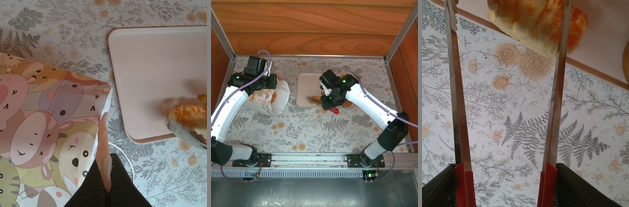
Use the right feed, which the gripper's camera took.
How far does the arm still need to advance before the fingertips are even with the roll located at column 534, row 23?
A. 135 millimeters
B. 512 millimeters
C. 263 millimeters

A

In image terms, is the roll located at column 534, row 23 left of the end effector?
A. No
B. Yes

A

